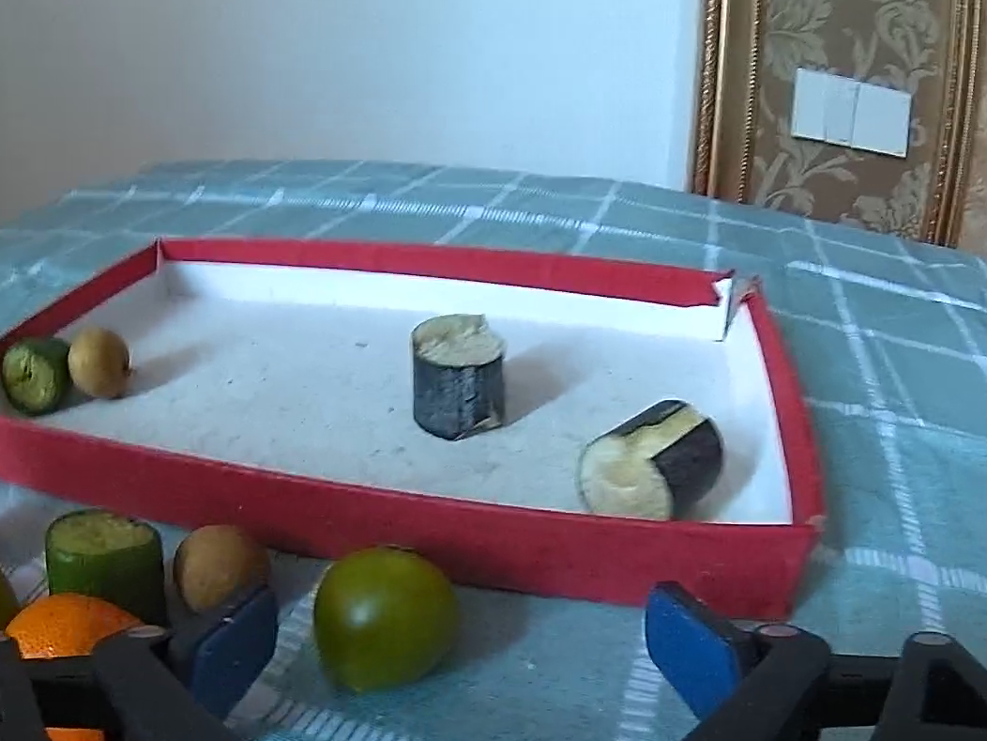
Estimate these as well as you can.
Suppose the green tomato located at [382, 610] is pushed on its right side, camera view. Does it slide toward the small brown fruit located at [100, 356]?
yes
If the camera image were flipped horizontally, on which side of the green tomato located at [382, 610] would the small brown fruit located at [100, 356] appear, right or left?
right
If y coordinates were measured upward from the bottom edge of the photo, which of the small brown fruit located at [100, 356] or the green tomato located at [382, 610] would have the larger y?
the small brown fruit
